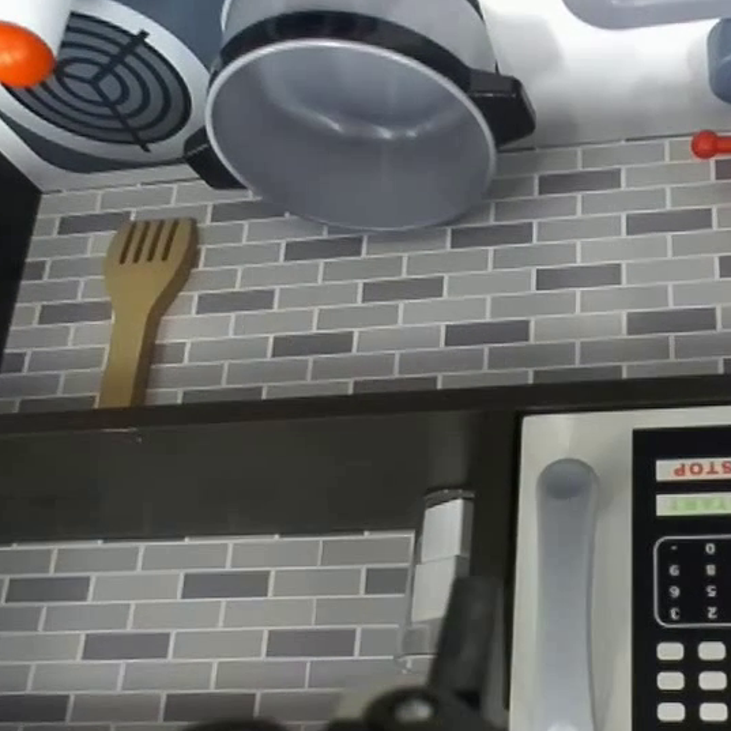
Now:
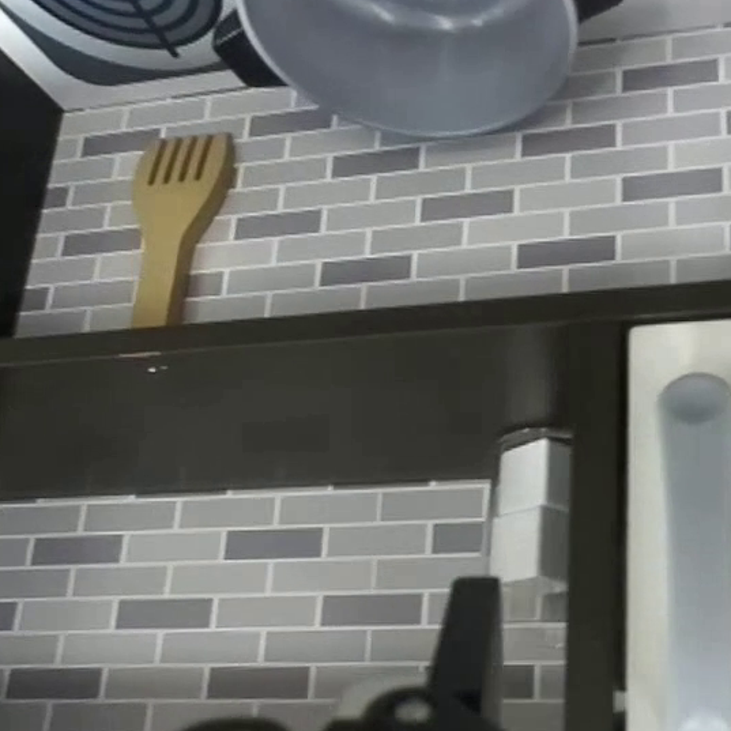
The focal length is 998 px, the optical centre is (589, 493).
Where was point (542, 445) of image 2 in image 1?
[458, 504]
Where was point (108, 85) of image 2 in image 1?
[84, 172]
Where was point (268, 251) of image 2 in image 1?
[226, 324]
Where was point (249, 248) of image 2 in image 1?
[209, 322]
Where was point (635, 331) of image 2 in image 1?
[526, 419]
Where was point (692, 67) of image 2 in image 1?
[598, 175]
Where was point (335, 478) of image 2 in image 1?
[281, 527]
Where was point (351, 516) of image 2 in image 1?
[295, 561]
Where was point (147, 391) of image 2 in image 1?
[121, 457]
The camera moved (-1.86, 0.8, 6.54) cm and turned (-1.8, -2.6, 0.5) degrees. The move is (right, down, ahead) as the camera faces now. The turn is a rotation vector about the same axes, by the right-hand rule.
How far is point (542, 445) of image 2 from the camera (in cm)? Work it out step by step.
Match in image 1: (458, 504)
Lens distortion: small
Corrected for the turn = (458, 504) rotated by (1.8, 2.6, -0.5) degrees = (504, 474)
Shift in x = 504 − 542 = -38 px
Pixels from centre = 504 − 589 = -85 px
Depth = (focal length × move right − pixels from centre × move ahead) / shift = (998 × (-1.86) − (-85) × 6.54) / (-38) = (-1856.28 − (-555.9)) / (-38) = -1300.38 / (-38) = 34.2 cm
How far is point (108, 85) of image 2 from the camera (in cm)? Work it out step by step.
Match in image 1: (84, 172)
Lens distortion: small
Corrected for the turn = (84, 172) rotated by (1.8, 2.6, -0.5) degrees = (132, 149)
Shift in y = 149 − 85 = 64 px
Pixels from centre = 149 − 493 = -344 px
Depth = (focal length × move down − pixels from centre × move ahead) / shift = (998 × 0.8 − (-344) × 6.54) / 64 = (798.4 − (-2249.76)) / 64 = 3048.16 / 64 = 47.6 cm
